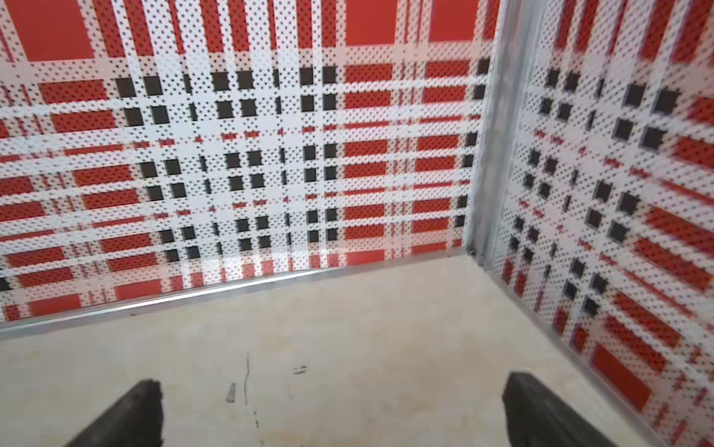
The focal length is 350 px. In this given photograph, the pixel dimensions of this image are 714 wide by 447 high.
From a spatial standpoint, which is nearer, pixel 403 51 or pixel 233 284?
pixel 403 51

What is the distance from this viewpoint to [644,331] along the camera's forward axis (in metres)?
0.410

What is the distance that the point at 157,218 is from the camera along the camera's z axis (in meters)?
0.495

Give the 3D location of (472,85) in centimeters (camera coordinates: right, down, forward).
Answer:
(16.8, -19.0, 52.3)

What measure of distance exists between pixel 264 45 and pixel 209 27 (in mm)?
65

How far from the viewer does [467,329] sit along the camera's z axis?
46.4cm

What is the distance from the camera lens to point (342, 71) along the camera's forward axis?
465 millimetres

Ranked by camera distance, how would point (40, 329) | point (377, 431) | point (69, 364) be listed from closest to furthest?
point (377, 431) < point (69, 364) < point (40, 329)

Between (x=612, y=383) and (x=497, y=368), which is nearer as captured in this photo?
(x=497, y=368)

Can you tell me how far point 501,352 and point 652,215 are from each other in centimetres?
20.5

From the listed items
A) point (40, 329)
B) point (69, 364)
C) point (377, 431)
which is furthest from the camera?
point (40, 329)

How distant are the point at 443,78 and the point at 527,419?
1.608ft

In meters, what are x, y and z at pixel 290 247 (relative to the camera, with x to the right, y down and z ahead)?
(-0.111, 0.035, 0.581)

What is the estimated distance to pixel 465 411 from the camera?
374 millimetres

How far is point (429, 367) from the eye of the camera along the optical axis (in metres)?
0.414

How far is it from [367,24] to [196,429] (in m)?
0.467

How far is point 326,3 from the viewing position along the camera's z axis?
1.366 ft

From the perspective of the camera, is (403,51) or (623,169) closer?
(623,169)

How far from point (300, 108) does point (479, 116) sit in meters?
0.274

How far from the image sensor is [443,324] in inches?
18.46

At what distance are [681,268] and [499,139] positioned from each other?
0.258 m

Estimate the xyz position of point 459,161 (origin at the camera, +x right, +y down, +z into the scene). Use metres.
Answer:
(0.163, -0.095, 0.577)

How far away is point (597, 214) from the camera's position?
17.32 inches
